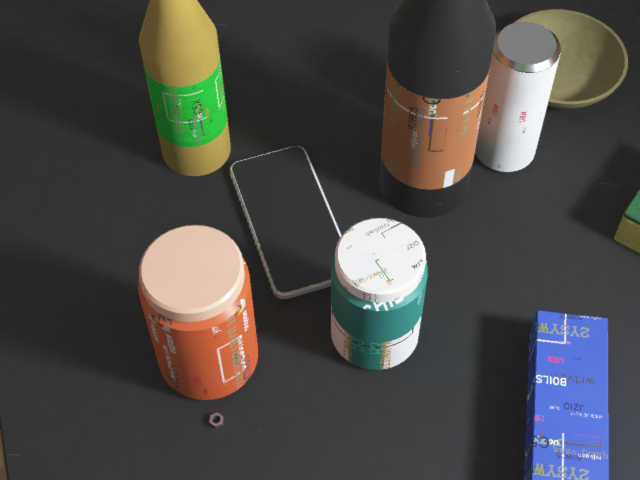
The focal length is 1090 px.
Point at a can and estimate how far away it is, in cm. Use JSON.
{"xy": [516, 95], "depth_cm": 84.8}
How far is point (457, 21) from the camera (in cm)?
73.8
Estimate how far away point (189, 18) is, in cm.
80.2
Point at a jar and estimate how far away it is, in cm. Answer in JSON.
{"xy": [377, 293], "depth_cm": 73.7}
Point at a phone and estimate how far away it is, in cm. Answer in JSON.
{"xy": [288, 219], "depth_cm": 89.9}
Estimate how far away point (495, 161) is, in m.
0.92
